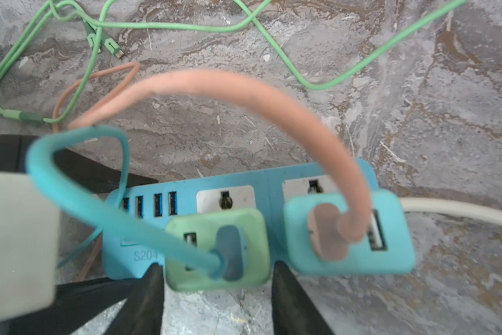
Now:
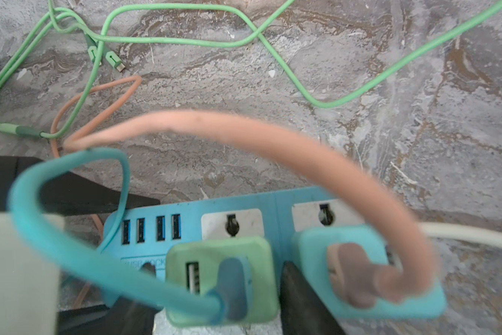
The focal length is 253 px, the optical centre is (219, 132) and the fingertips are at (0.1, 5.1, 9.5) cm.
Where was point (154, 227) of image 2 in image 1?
[151, 204]
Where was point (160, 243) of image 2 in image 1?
[157, 219]
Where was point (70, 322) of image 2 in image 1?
[75, 289]
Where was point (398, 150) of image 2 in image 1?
[388, 130]
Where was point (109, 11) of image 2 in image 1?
out of view
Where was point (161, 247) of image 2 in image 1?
[158, 222]
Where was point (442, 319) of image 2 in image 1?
[425, 288]
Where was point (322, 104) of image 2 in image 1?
[315, 86]
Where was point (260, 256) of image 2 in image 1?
[254, 226]
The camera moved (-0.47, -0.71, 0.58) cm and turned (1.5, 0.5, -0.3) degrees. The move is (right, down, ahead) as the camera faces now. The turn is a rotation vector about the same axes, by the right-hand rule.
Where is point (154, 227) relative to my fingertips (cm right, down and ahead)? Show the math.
In image 1: (151, 204)
Lens distortion: small, but non-square pixels can throw off triangulation
Depth by eye ≈ 14.6 cm
Right of the camera ≈ -3.8 cm
Down from the camera ≈ 5.1 cm
Offset = (right, down, depth) - fingertips = (-3.8, 5.1, 14.6) - (0.1, 5.1, 9.5) = (-3.9, 0.0, 5.1) cm
Would closing now pinch that exact spot? no
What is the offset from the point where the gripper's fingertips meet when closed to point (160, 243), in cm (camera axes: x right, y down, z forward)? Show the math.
In image 1: (157, 219)
Lens distortion: small, but non-square pixels can throw off triangulation
Depth by eye ≈ 14.3 cm
Right of the camera ≈ -3.4 cm
Down from the camera ≈ 5.8 cm
Offset = (right, down, depth) - fingertips = (-3.4, 5.8, 14.3) - (0.1, 5.1, 9.5) = (-3.5, 0.7, 4.8) cm
Would closing now pinch that exact spot? no
